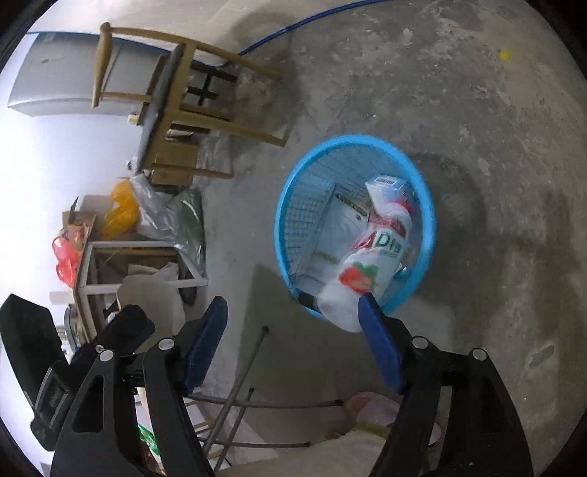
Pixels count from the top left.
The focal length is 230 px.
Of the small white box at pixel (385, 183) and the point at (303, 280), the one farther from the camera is the point at (303, 280).
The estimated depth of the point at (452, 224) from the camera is 0.344 m.
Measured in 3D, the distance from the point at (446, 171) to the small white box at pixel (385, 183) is 0.175 m.
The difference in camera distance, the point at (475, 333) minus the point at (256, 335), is -0.511 m.
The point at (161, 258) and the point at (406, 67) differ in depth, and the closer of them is the point at (406, 67).
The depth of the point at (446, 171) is 0.344 m.
